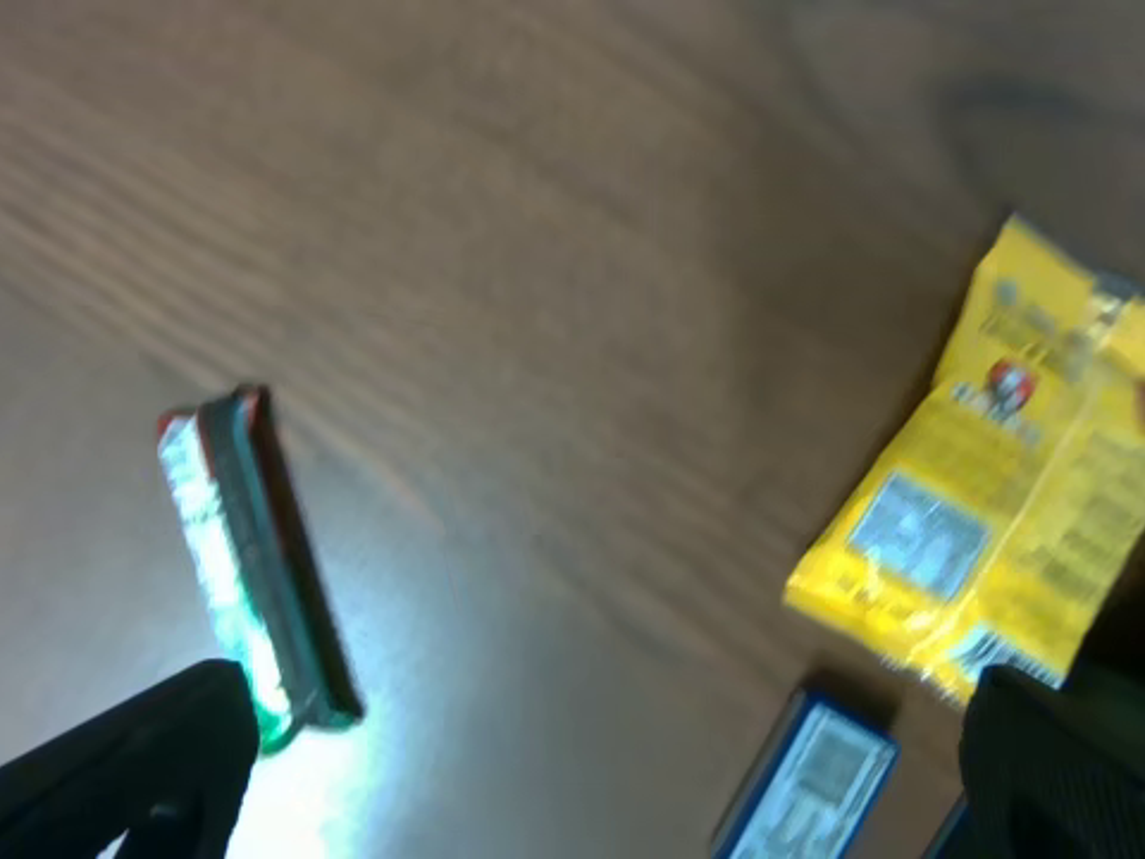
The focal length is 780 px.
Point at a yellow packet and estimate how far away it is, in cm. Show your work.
Location: (960, 569)
Opposite edges: (915, 669), (1139, 299)
Size in pixels = √((1139 - 915)² + (669 - 299)²) = 433 px
Real size ≈ 16.4 cm
Distance from the camera = focal length × real size / size in pixels = 780 × 16.4 / 433 = 29.5 cm
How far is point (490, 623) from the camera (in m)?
0.305
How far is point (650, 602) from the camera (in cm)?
30.7
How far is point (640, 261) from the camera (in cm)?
31.1
